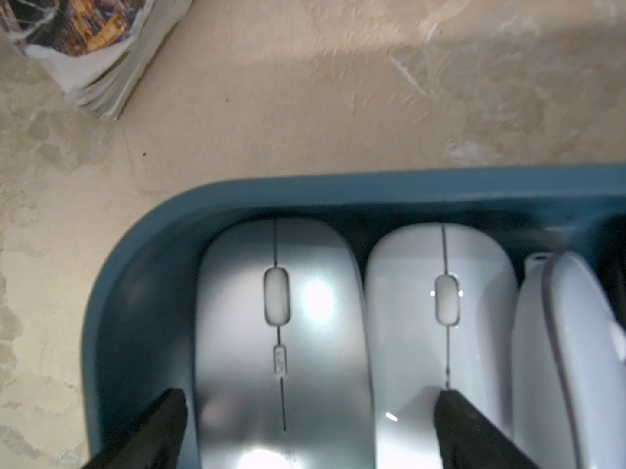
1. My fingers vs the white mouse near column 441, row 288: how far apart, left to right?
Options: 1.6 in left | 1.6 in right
1.6 in right
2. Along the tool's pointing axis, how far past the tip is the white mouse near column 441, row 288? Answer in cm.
1.4 cm
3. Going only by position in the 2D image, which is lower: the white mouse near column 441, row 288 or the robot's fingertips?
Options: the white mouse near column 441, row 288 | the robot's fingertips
the robot's fingertips
